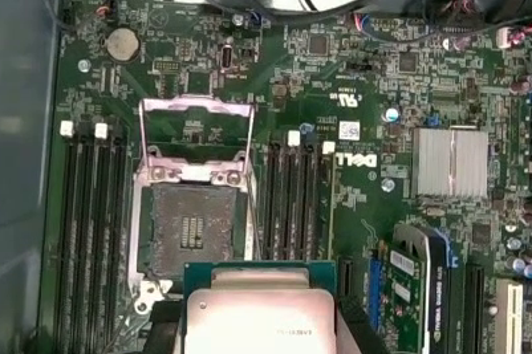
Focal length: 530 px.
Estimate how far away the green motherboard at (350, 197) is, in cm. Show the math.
True size ≈ 29.6 cm
Edges: (49, 180), (520, 208)
Size in pixels = √((520 - 49)² + (208 - 180)²) = 472 px
Depth = focal length × true size / size in pixels = 530 × 29.6 / 472 = 33.2 cm
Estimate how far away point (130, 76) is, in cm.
33.0
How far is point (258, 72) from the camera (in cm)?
33.3
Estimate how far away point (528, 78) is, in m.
0.33
